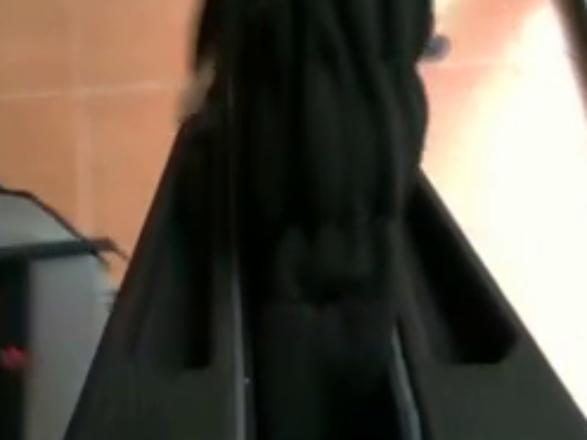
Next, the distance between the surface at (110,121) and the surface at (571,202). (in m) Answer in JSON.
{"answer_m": 0.810}
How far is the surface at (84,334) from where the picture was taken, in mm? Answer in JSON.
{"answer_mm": 1008}
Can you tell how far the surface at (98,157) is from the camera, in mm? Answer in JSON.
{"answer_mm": 1335}
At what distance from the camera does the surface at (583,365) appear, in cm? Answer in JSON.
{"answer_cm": 126.1}
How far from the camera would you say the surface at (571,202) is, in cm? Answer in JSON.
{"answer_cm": 131.1}
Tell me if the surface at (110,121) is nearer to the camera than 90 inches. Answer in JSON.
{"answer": true}
